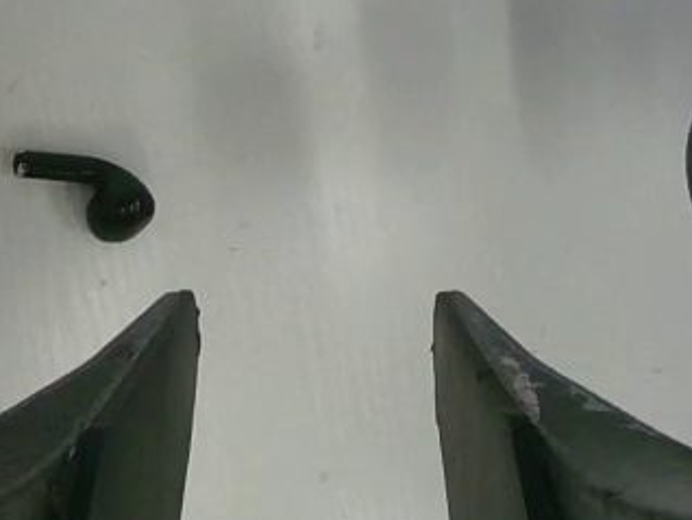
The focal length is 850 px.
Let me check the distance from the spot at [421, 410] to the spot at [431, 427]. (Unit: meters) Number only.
0.009
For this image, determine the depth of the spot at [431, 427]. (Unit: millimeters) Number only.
271
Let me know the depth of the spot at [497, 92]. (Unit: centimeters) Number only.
25.8
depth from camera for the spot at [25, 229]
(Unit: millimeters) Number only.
188
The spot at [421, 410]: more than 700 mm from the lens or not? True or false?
false
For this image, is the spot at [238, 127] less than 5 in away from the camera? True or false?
false
